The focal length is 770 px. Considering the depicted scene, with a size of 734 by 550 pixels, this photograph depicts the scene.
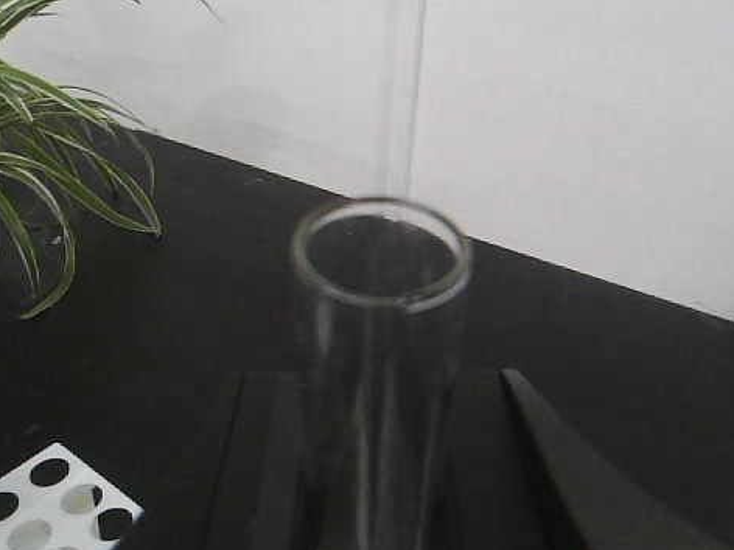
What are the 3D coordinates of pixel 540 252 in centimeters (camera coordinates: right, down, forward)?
(19.8, -2.6, 87.9)

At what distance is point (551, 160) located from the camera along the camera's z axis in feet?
2.687

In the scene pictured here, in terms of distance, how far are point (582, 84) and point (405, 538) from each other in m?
0.731

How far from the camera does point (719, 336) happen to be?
0.779 m

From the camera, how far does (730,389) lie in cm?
71.7

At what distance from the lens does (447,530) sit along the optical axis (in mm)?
91

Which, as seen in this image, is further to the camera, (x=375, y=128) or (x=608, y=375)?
(x=375, y=128)

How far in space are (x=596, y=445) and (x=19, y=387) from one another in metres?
0.487

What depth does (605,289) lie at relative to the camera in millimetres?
836

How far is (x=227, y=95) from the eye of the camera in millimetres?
1001

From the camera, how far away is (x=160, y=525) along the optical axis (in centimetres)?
8.3

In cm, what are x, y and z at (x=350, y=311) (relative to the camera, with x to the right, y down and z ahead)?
(-0.2, 0.4, 9.0)

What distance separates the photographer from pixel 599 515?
8.0cm

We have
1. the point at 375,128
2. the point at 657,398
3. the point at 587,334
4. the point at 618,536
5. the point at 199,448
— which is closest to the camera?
the point at 618,536

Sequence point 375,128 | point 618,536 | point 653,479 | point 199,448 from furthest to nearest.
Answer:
point 375,128 → point 653,479 → point 199,448 → point 618,536

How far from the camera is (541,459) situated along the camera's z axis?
0.092 meters

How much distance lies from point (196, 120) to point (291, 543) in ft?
3.360

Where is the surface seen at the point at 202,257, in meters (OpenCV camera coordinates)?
(-0.180, -0.020, 0.849)

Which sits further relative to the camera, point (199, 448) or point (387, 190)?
point (387, 190)

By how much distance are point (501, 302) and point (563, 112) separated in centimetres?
20.7

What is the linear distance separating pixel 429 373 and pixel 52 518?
1.388ft

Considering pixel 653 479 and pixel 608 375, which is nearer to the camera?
pixel 653 479

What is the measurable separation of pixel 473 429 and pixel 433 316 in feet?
0.068
